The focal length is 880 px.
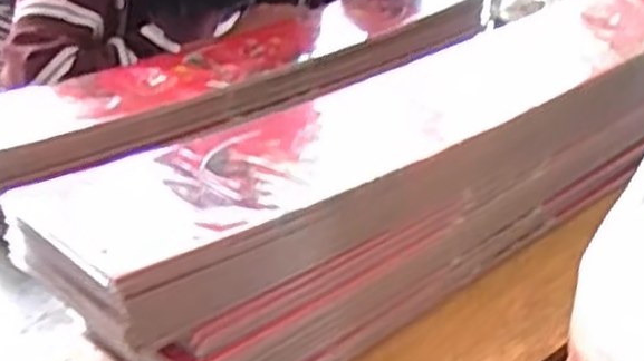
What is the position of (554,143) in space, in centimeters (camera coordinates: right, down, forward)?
(15.8, -2.5, 59.2)

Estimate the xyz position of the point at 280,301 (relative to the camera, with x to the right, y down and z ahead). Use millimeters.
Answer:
(-21, 63, 456)

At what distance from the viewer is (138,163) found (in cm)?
51.7

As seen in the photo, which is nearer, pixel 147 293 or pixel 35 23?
pixel 147 293

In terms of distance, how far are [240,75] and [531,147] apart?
12.05 inches

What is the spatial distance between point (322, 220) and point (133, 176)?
0.383ft

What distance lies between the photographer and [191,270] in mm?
421

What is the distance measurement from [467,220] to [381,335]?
0.309 feet

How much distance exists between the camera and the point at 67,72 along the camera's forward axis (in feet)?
2.647

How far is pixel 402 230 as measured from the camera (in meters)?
0.511

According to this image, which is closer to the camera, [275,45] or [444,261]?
[444,261]

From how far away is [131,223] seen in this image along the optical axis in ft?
1.683

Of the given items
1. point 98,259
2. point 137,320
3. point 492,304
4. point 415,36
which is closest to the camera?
point 137,320

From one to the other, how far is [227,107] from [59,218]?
0.927 ft

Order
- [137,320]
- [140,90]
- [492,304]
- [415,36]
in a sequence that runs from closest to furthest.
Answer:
[137,320] < [492,304] < [140,90] < [415,36]

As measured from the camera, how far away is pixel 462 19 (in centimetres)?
92.2

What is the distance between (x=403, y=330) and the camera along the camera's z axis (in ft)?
1.715

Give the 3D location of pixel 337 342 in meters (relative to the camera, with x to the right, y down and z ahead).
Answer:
(0.009, 0.091, 0.487)

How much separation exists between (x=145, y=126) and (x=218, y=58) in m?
0.148

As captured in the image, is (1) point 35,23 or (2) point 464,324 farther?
(1) point 35,23

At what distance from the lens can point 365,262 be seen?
0.495 metres

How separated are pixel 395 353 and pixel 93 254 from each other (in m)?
0.181

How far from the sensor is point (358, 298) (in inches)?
19.41
